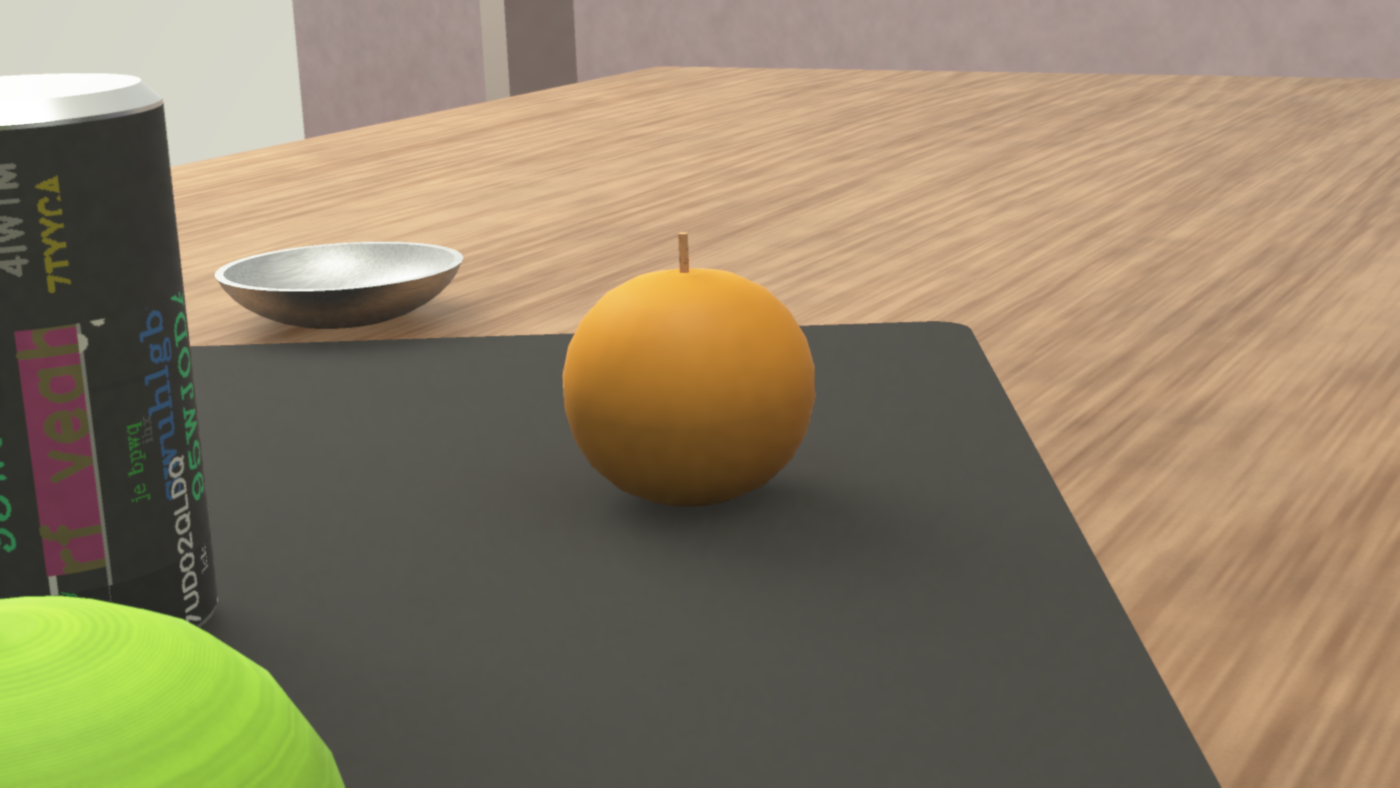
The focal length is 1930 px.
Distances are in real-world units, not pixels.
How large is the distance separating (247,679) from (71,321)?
0.563 ft

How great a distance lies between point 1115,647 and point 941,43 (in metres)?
3.855

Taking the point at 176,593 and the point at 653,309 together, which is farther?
the point at 653,309

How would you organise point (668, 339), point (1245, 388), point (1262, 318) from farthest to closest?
point (1262, 318)
point (1245, 388)
point (668, 339)

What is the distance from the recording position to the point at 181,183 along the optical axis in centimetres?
109.8

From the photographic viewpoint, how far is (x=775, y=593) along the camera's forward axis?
442 mm

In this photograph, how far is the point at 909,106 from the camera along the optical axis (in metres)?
1.318

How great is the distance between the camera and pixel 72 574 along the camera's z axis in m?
0.397

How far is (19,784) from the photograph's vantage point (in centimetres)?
20.7

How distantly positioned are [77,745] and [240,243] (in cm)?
71.7

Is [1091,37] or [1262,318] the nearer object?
[1262,318]

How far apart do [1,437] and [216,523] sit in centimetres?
12.3

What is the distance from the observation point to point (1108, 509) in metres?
0.490

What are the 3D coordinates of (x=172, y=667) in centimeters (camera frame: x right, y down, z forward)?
(-6.2, 3.2, 22.8)

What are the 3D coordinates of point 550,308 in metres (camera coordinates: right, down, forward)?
(-0.058, -0.033, 0.743)

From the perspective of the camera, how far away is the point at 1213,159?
1.041 m

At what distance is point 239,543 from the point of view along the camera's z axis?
48.9 centimetres
